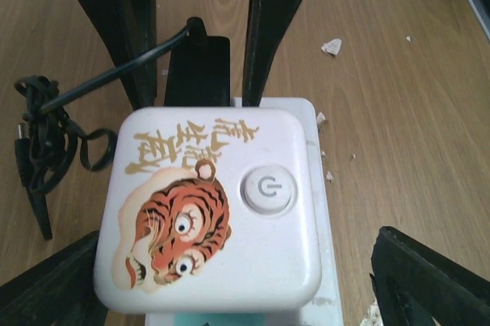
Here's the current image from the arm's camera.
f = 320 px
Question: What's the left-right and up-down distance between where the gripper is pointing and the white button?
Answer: Right 0.6 centimetres, then up 2.4 centimetres.

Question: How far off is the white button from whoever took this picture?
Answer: 8.3 centimetres.

